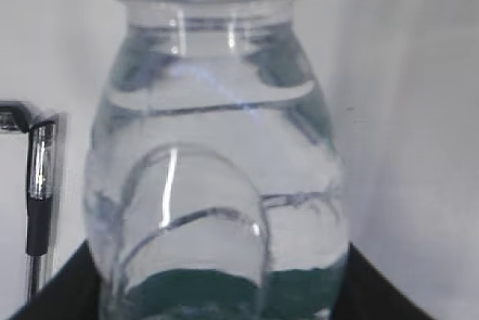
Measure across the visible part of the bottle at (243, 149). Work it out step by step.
True size ≈ 11.8 cm
Opposite edges: (89, 149), (334, 149)
Size in pixels = 334 − 89 = 245 px
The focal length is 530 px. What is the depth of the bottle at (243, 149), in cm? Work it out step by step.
Distance from the camera = focal length × true size ÷ size in pixels = 530 × 11.8 ÷ 245 = 25.5 cm
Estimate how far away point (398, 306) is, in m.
0.084
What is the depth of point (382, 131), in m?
0.228
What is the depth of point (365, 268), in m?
0.093
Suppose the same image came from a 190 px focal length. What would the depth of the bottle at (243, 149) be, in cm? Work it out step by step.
Distance from the camera = focal length × true size ÷ size in pixels = 190 × 11.8 ÷ 245 = 9.2 cm
